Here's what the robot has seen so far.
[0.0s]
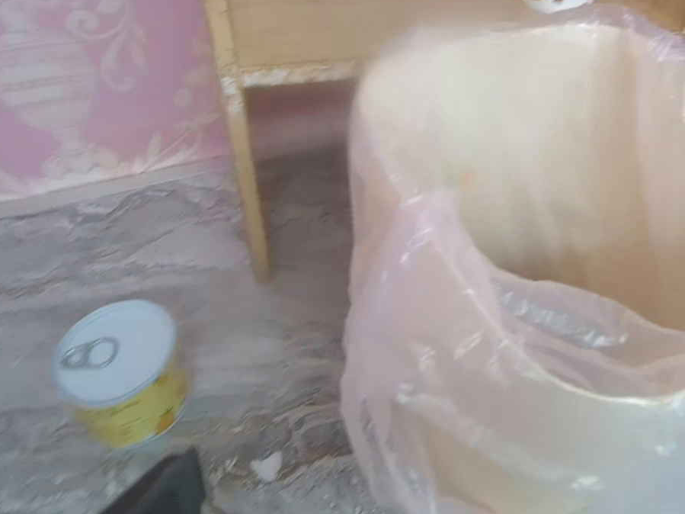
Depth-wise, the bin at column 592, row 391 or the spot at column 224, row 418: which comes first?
bin at column 592, row 391

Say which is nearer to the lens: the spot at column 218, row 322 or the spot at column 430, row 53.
spot at column 430, row 53

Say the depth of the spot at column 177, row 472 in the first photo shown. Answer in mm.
100

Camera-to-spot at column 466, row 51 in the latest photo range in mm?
274

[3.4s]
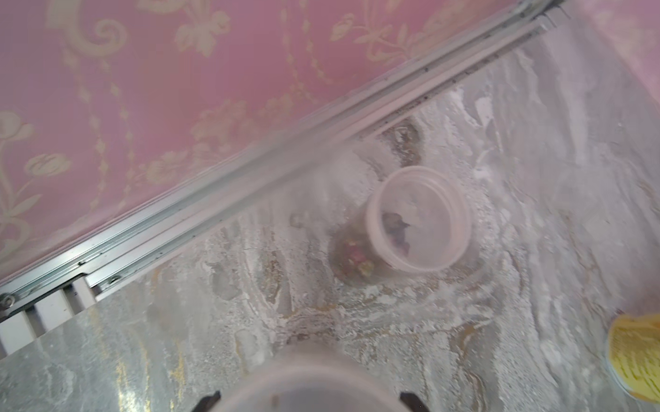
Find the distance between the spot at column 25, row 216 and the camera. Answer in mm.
214

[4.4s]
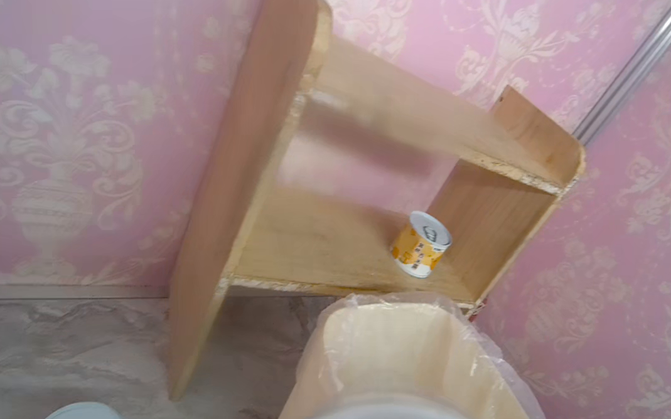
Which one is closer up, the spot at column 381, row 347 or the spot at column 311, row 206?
spot at column 381, row 347

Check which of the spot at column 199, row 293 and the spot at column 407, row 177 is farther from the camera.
spot at column 407, row 177

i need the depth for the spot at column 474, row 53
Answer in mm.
664

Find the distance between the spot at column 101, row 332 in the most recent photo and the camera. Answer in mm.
598

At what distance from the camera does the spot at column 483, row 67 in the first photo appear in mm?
284

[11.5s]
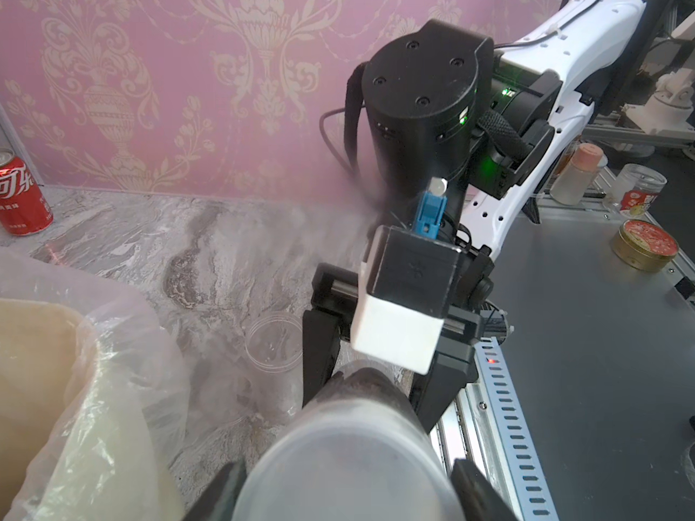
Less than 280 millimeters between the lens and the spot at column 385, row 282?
Yes.

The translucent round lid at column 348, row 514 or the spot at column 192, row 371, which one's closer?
translucent round lid at column 348, row 514

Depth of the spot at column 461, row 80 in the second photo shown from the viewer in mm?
365

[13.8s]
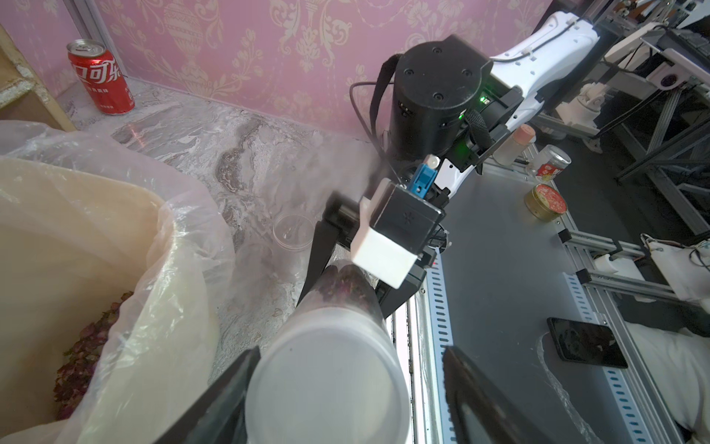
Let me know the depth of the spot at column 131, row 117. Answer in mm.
540

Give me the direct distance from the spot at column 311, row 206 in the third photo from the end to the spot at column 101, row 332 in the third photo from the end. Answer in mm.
316

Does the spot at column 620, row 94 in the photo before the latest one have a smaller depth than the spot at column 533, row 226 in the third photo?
Yes.

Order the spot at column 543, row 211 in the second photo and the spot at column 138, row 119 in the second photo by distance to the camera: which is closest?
spot at column 138, row 119 in the second photo

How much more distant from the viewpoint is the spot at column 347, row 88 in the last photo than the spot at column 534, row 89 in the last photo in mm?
358

